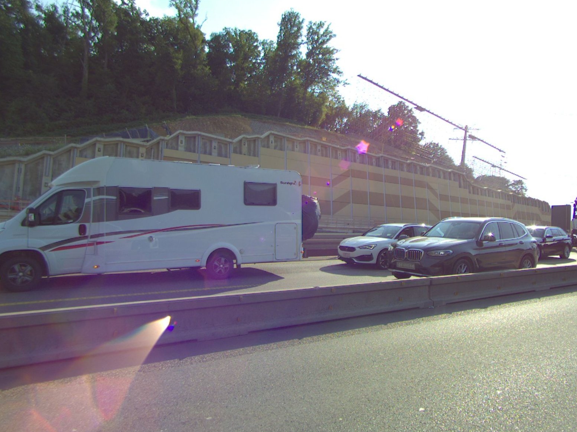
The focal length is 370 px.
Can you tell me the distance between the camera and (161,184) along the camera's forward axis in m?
8.14

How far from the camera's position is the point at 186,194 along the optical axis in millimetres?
9885

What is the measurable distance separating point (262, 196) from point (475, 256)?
5419 mm

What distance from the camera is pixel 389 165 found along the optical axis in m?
77.0

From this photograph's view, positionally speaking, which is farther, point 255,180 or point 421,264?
point 255,180

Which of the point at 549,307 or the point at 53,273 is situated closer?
the point at 549,307

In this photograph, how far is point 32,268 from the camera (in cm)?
704

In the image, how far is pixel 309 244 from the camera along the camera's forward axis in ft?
47.2

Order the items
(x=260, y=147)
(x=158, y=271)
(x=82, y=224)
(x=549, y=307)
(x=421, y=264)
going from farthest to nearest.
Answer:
(x=260, y=147) > (x=158, y=271) > (x=421, y=264) > (x=82, y=224) > (x=549, y=307)

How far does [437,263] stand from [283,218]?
3.95 meters

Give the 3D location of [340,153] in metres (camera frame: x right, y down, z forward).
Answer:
(9.67, -11.25, 68.83)

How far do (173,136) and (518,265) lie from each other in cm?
4767

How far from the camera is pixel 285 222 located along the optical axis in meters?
9.87

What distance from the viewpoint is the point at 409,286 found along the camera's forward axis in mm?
6514

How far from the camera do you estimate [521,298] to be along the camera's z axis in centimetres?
737

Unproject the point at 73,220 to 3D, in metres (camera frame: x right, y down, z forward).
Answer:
(-4.38, 0.09, 7.34)

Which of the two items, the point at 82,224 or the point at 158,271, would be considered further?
the point at 158,271

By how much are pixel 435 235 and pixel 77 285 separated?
8413 millimetres

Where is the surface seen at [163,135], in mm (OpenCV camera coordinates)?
(-16454, -10190, 47864)

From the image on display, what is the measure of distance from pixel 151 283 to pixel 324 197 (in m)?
57.2

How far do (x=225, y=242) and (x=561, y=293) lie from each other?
7378 mm

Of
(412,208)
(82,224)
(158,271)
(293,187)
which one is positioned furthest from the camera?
(412,208)

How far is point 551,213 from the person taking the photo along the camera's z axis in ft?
93.4
